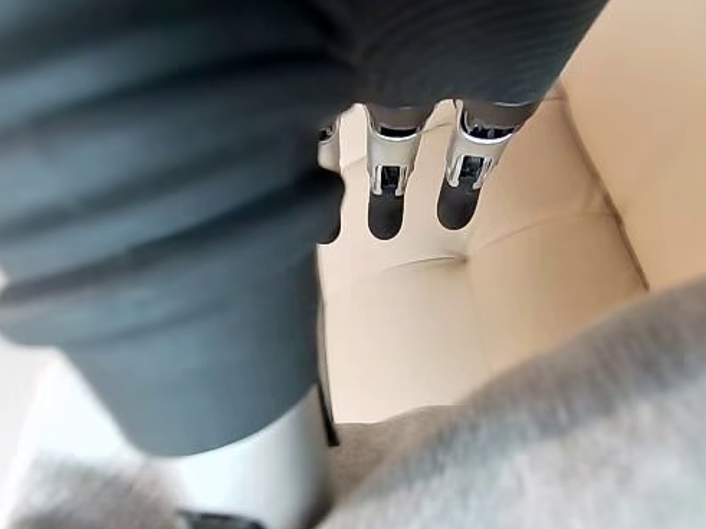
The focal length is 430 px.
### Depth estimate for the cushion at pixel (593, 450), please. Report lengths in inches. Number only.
2.2

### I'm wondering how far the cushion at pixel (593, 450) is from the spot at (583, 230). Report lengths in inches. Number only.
16.9

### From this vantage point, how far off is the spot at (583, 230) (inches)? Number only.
17.0

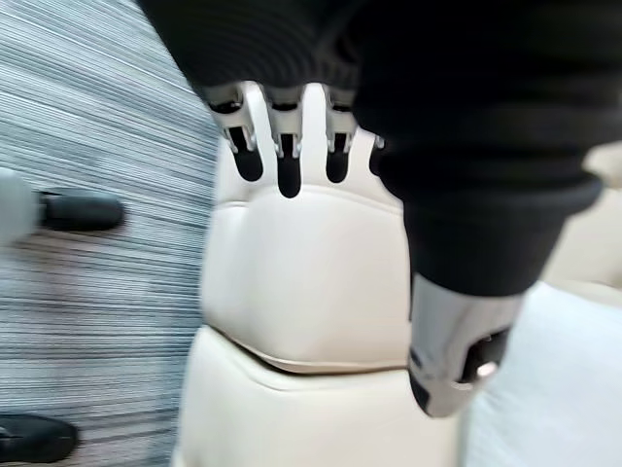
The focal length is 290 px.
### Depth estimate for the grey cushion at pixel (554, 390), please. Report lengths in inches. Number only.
14.6

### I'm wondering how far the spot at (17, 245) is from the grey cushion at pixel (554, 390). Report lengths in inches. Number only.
30.6

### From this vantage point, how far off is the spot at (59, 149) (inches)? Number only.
18.8

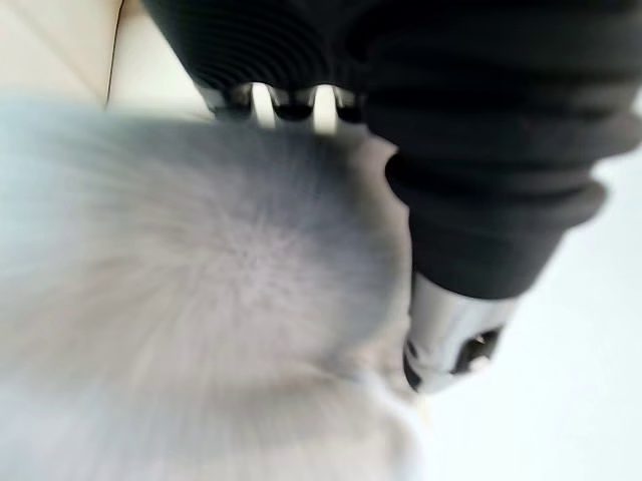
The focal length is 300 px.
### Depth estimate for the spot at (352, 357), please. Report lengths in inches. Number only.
5.1

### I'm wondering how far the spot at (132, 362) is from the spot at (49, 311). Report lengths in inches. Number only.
1.6

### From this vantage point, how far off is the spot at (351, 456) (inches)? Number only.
4.2

